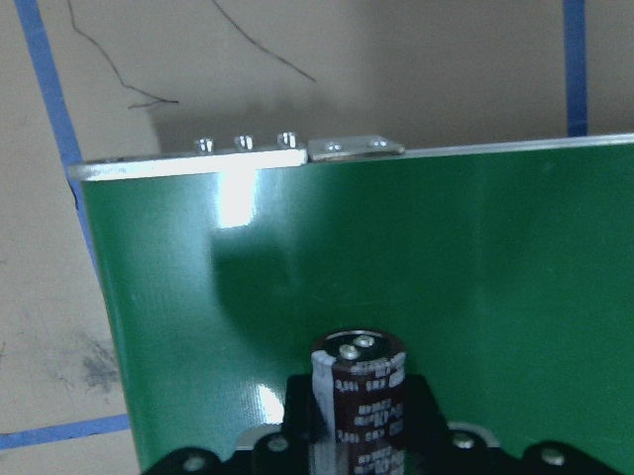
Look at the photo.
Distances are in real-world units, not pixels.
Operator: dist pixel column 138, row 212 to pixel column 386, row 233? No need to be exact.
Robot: Roughly 9 cm
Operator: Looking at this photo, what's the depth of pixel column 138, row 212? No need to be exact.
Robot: Roughly 16 cm
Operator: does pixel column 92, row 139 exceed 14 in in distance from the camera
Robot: No
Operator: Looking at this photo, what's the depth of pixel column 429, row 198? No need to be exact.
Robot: Roughly 16 cm
